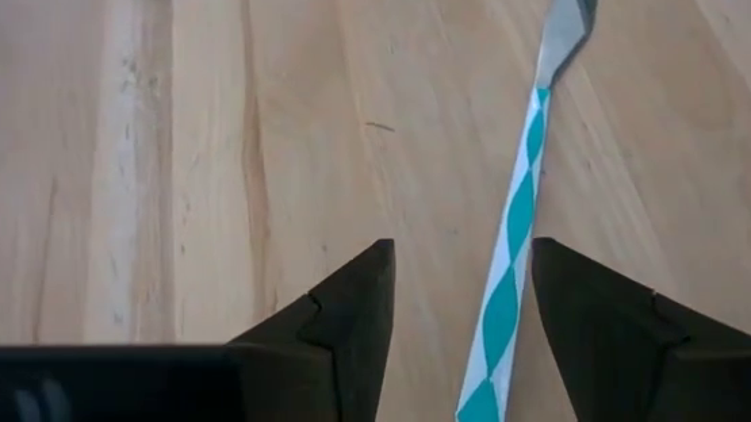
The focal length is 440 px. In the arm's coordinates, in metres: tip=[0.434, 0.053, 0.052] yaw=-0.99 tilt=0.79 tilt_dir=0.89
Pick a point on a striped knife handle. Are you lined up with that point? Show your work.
Striped knife handle: at (506, 300)
Going straight down, the gripper lands at: (487, 278)
Offset right in the image ~ 0.005 m
Offset up in the image ~ -0.007 m
Image right, in the arm's axes = (cos(yaw), sin(yaw)) = (cos(-0.99), sin(-0.99)) = (0.549, -0.836)
Image up, in the arm's axes = (-sin(yaw), cos(yaw)) = (0.836, 0.549)
Move = offset right * image right + offset up * image up = 0.005 * (0.549, -0.836) + (-0.007) * (0.836, 0.549) = (-0.003, -0.008) m
Target = tip + move = (0.434, 0.053) + (-0.003, -0.008) = (0.431, 0.045) m
Length of the move = sqrt((-0.003)**2 + (-0.008)**2) = 0.009 m
Lined up (within 0.02 m)? 0.009 < 0.02, so yes
